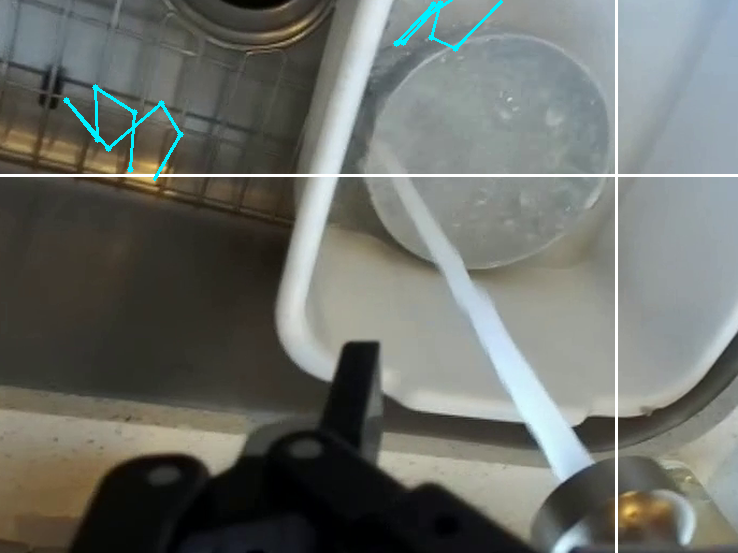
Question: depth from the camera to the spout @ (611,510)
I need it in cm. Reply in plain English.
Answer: The spout @ (611,510) has a depth from the camera of 23.8 cm.

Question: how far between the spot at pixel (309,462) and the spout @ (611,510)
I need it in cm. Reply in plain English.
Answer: The spout @ (611,510) lies at a distance from the spot at pixel (309,462) of about 15.8 cm.

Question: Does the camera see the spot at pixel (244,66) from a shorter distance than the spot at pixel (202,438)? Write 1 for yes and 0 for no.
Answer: 0

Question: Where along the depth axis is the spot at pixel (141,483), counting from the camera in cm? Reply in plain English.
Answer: The spot at pixel (141,483) has a depth from the camera of 10.7 cm.

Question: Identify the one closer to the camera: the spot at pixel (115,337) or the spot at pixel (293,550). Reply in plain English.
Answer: Comparing how far the spot at pixel (115,337) and the spot at pixel (293,550) are from the camera, the nearer is the spot at pixel (293,550).

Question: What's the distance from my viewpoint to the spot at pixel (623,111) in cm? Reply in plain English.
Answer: From the lens, the spot at pixel (623,111) is about 58.7 cm away.

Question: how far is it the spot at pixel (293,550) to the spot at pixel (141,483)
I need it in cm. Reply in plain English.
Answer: Straight-line distance, the spot at pixel (293,550) to the spot at pixel (141,483): 2.5 cm.

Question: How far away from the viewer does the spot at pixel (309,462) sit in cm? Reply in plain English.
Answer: The camera's distance to the spot at pixel (309,462) comes out to 11.2 cm.

